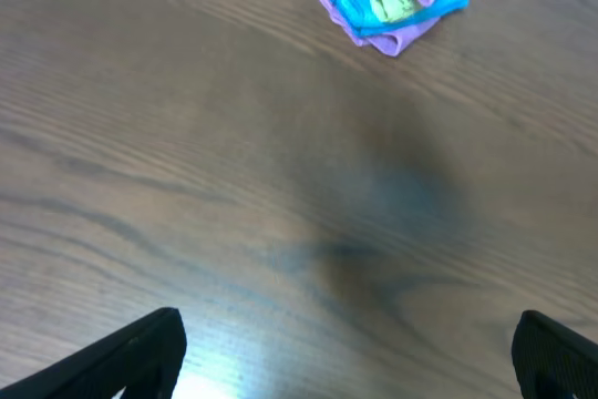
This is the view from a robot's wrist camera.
- Move the jaws to point at the purple cloth at (391,42): how far each way, in centimeters? Digits only. Use signs: + is right and down.
= +4.8, -5.5
- Along the approach vector, what's the offset from the TCP to the purple cloth at (391,42), in centimeters? Digits only.
= 33.9
